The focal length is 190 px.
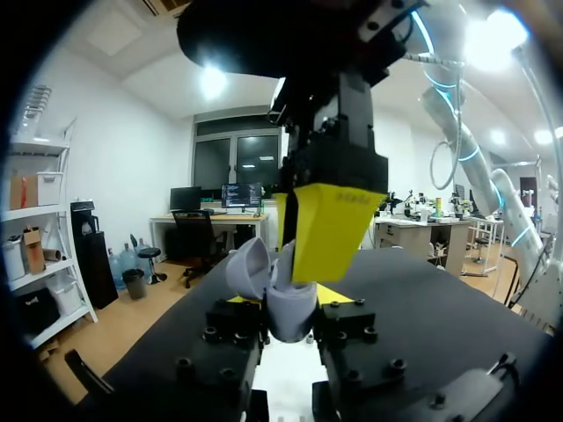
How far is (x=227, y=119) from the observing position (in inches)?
112.87

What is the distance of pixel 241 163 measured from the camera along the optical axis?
9.740 ft

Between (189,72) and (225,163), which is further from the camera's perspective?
(225,163)

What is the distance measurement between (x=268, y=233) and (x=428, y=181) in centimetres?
280.3

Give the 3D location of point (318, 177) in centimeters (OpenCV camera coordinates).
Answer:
(0.7, -0.9, 4.5)

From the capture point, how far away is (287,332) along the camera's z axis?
3.18 inches

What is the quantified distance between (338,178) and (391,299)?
14.69 inches

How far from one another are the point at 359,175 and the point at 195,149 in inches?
143.11

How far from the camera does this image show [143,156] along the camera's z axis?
1.903 meters

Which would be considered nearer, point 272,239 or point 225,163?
point 272,239

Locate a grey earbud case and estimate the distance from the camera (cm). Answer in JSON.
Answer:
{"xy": [290, 319], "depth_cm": 7.7}

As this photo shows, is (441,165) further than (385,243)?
Yes

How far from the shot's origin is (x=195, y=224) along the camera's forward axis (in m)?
1.690

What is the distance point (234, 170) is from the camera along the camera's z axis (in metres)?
2.971

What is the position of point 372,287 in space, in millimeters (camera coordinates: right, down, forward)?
(190, 165, 372)

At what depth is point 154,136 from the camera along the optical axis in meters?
2.057

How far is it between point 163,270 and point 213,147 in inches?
87.31

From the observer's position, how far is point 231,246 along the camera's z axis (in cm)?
224.6
